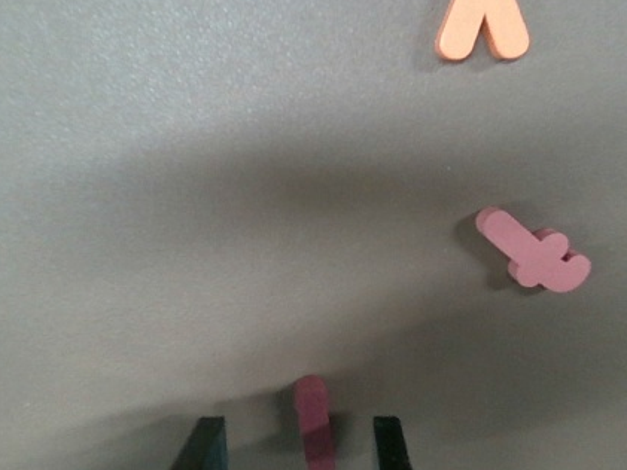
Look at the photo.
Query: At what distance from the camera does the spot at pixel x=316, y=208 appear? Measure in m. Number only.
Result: 0.156
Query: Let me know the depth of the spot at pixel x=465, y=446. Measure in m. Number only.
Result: 0.172
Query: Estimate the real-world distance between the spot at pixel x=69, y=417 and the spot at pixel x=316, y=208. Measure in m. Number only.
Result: 0.091
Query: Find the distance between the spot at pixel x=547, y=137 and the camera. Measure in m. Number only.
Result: 0.154
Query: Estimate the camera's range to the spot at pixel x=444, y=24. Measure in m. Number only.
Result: 0.142
